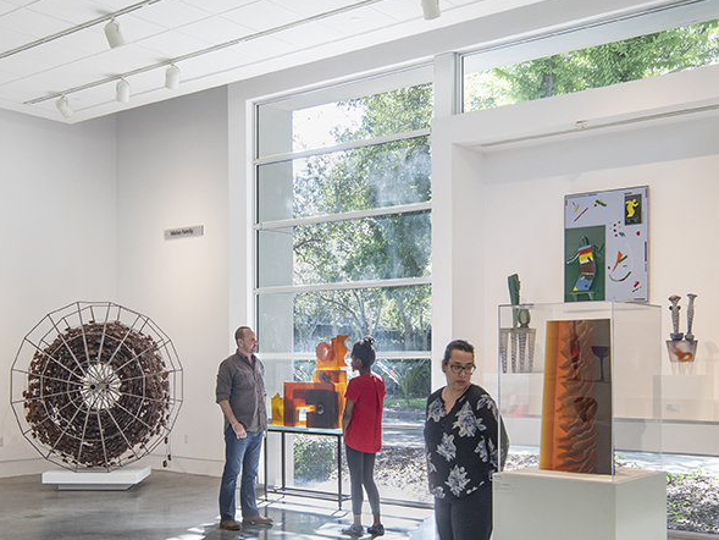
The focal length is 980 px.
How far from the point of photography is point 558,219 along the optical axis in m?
8.38

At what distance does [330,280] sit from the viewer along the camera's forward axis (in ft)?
35.0

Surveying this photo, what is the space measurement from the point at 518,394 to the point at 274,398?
552 cm

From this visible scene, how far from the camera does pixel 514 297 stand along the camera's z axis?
27.1 feet

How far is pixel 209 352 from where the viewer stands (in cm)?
1171

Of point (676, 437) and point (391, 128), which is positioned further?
point (391, 128)

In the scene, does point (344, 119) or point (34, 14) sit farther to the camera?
point (344, 119)

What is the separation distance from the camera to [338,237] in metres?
10.6

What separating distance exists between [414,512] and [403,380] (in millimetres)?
1371

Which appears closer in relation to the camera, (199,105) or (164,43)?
(164,43)

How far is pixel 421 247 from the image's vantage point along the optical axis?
9.73m

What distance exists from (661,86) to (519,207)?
1689mm

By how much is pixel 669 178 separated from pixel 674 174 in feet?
0.17

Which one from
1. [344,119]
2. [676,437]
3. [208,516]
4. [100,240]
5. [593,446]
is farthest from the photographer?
[100,240]

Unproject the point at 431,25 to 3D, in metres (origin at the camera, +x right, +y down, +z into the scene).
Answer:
(0.60, -2.04, 8.34)

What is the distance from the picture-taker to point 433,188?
8925 millimetres

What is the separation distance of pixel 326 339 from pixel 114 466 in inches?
110

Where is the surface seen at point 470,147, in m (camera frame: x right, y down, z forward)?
(1.00, -1.10, 8.90)

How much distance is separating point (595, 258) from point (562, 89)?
157cm

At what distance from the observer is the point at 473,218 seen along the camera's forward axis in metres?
8.87

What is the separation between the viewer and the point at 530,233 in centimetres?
859

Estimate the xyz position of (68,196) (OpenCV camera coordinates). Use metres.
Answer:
(-3.68, -0.92, 12.52)

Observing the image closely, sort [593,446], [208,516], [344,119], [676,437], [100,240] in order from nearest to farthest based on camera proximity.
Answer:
[593,446], [676,437], [208,516], [344,119], [100,240]
